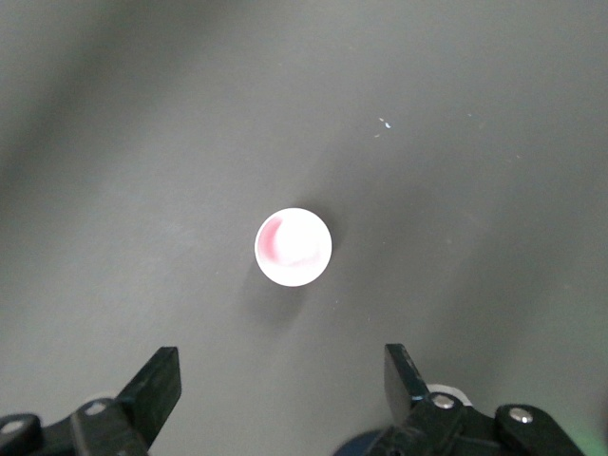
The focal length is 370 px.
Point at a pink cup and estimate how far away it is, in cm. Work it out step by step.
Location: (293, 247)
Edges: (293, 208), (293, 286)
Apparent size = 286 - 208 = 78 px
Real size: about 7.7 cm
Distance from the camera = focal length * real size / apparent size = 370 * 7.7 / 78 = 36.5 cm
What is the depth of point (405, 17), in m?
0.451
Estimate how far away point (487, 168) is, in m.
0.473
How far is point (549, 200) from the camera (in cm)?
48.6
